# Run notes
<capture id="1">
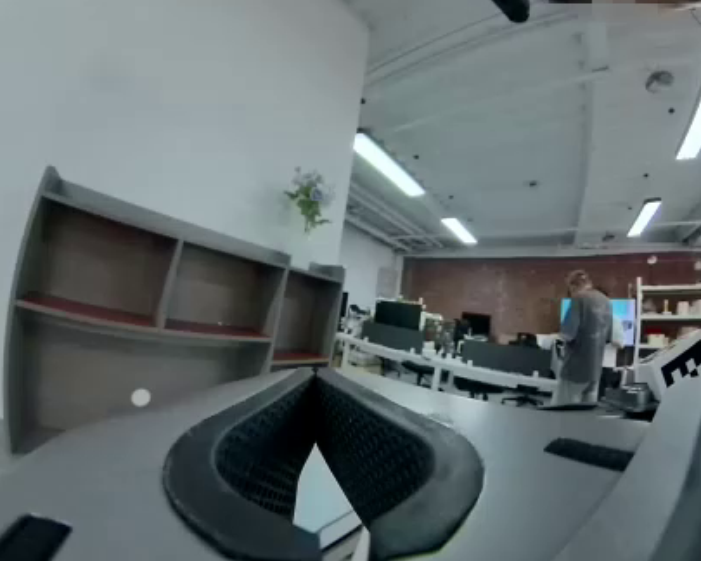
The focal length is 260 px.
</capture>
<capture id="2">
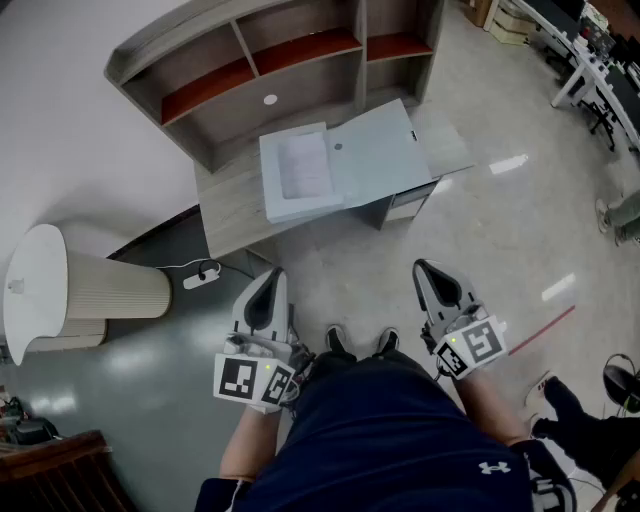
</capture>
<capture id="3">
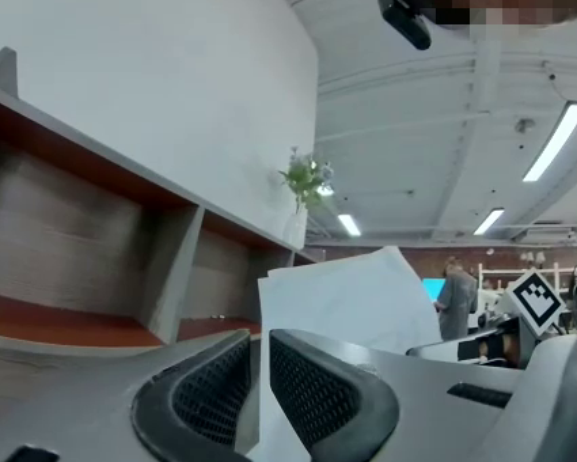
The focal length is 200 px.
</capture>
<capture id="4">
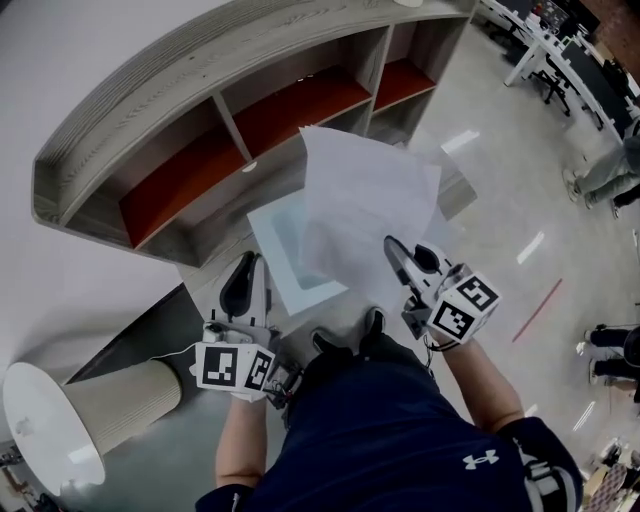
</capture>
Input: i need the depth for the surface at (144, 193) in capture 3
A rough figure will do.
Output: In camera coordinates, the surface at (144, 193) in capture 3 has a depth of 0.25 m.
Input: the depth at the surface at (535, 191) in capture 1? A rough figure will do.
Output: From the lens, the surface at (535, 191) in capture 1 is about 2.92 m away.
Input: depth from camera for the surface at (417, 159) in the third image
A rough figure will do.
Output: The picture puts the surface at (417, 159) in the third image at a depth of 2.40 m.
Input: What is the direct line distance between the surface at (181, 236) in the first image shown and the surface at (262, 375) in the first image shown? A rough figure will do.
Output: Straight-line distance, the surface at (181, 236) in the first image shown to the surface at (262, 375) in the first image shown: 0.44 m.
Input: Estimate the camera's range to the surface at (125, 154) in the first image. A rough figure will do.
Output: Measured from the camera, the surface at (125, 154) in the first image is 0.45 m away.
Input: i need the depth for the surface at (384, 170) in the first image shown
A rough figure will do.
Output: The distance between the lens and the surface at (384, 170) in the first image shown is 2.28 m.
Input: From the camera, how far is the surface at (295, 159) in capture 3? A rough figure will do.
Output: The surface at (295, 159) in capture 3 has a depth from the camera of 0.62 m.
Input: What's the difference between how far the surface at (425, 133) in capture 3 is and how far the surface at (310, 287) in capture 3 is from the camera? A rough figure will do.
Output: Taking the surface at (310, 287) in capture 3 as the reference, the surface at (425, 133) in capture 3 is farther away by 1.70 m.
